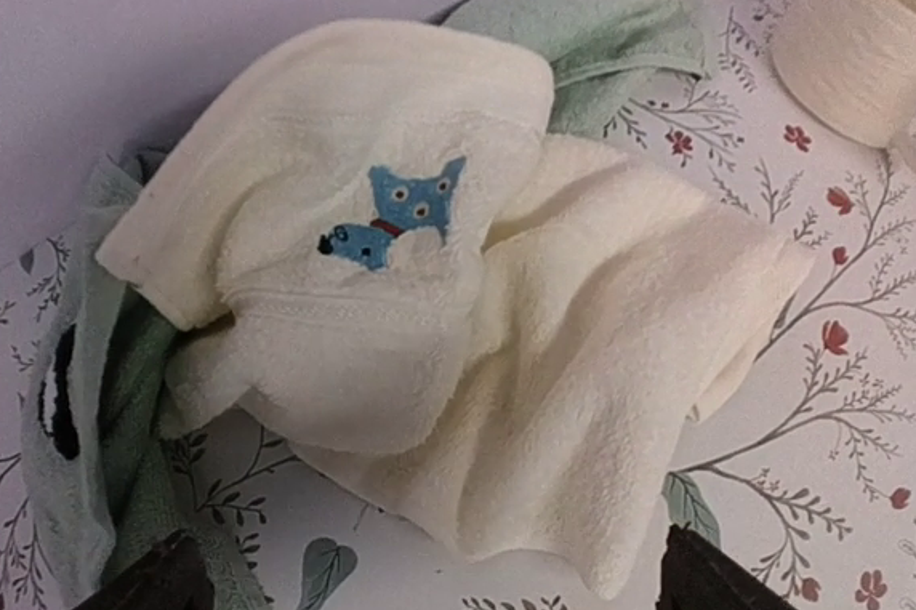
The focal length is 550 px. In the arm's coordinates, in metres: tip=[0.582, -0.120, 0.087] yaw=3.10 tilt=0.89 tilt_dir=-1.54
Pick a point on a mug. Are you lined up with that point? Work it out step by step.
Mug: pixel (862, 36)
Spot straight below the gripper: (455, 555)
Error right in the image ~ 0.195 m
Error up in the image ~ 0.188 m
Image right, in the arm's axes = (cos(yaw), sin(yaw)) = (cos(3.10), sin(3.10)) = (-0.999, 0.042)
Image up, in the arm's axes = (-sin(yaw), cos(yaw)) = (-0.042, -0.999)
Move = error right * image right + error up * image up = 0.195 * (-0.999, 0.042) + 0.188 * (-0.042, -0.999) = (-0.203, -0.180) m
New position = tip + move = (0.582, -0.120) + (-0.203, -0.180) = (0.379, -0.300) m
Distance to move = sqrt((-0.203)**2 + (-0.180)**2) = 0.271 m
Lined up (within 0.02 m)? 0.271 >= 0.02, so no
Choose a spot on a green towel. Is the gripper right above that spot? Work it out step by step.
Green towel: pixel (96, 474)
Spot straight below the gripper: (455, 555)
Error right in the image ~ -0.106 m
Error up in the image ~ 0.016 m
Image right, in the arm's axes = (cos(yaw), sin(yaw)) = (cos(3.10), sin(3.10)) = (-0.999, 0.042)
Image up, in the arm's axes = (-sin(yaw), cos(yaw)) = (-0.042, -0.999)
Move = error right * image right + error up * image up = -0.106 * (-0.999, 0.042) + 0.016 * (-0.042, -0.999) = (0.105, -0.020) m
New position = tip + move = (0.582, -0.120) + (0.105, -0.020) = (0.687, -0.140) m
Distance to move = sqrt(0.105**2 + (-0.020)**2) = 0.107 m
Lined up (within 0.02 m)? 0.107 >= 0.02, so no
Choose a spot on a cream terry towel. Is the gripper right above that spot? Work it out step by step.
Cream terry towel: pixel (634, 295)
Spot straight below the gripper: (455, 555)
Error right in the image ~ 0.062 m
Error up in the image ~ 0.080 m
Image right, in the arm's axes = (cos(yaw), sin(yaw)) = (cos(3.10), sin(3.10)) = (-0.999, 0.042)
Image up, in the arm's axes = (-sin(yaw), cos(yaw)) = (-0.042, -0.999)
Move = error right * image right + error up * image up = 0.062 * (-0.999, 0.042) + 0.080 * (-0.042, -0.999) = (-0.065, -0.077) m
New position = tip + move = (0.582, -0.120) + (-0.065, -0.077) = (0.517, -0.197) m
Distance to move = sqrt((-0.065)**2 + (-0.077)**2) = 0.101 m
Lined up (within 0.02 m)? 0.101 >= 0.02, so no
